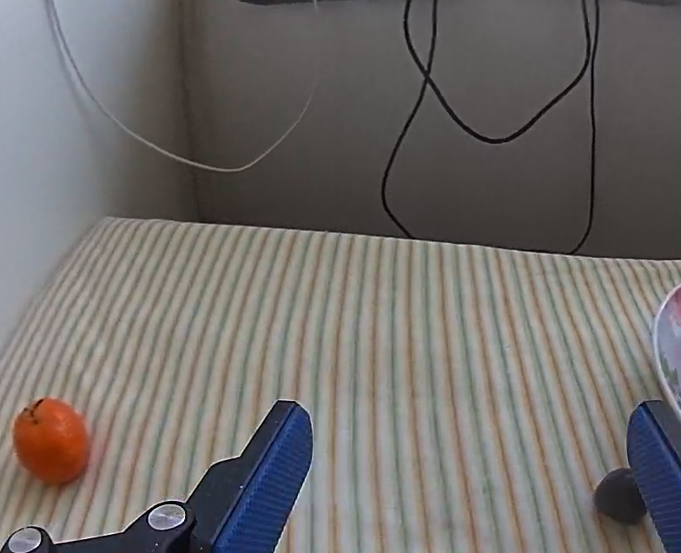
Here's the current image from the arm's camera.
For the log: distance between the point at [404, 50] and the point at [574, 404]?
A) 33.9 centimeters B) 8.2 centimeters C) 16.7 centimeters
A
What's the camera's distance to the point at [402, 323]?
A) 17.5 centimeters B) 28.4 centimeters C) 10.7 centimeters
B
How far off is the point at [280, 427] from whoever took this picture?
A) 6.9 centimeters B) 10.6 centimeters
B
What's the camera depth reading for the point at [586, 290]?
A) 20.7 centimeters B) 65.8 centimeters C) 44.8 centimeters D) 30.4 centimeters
D
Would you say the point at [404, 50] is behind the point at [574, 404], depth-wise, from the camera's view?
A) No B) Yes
B
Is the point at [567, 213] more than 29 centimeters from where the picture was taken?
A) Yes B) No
A
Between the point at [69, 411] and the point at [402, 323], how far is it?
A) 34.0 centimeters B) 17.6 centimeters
B
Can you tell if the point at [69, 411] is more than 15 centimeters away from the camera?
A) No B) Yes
B
